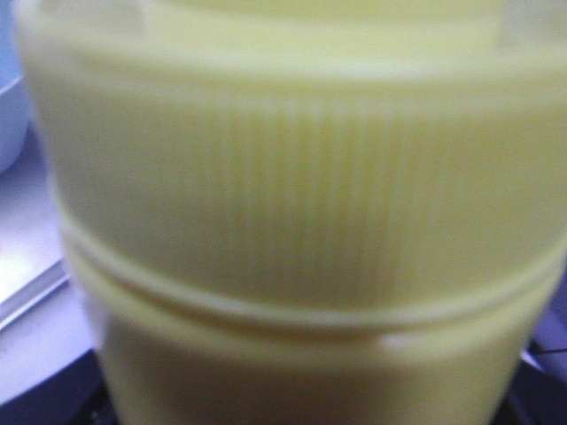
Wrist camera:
- Estimate how far point <306, 380> lies from point <292, 284> in the physical scene.
[A] 9.0 cm
[B] 5.3 cm
[C] 3.2 cm
[D] 1.9 cm
- D
- Estimate how far point <84, 18> lies from point <183, 49> in the physical scene.
[A] 4.5 cm
[B] 7.1 cm
- B
- Estimate how far point <141, 308> lies from point <486, 128> in the physical scene.
[A] 24.0 cm
[B] 14.3 cm
- B
- Which has the larger depth value, point <183, 49> or point <292, 284>?
[A] point <183, 49>
[B] point <292, 284>
- A
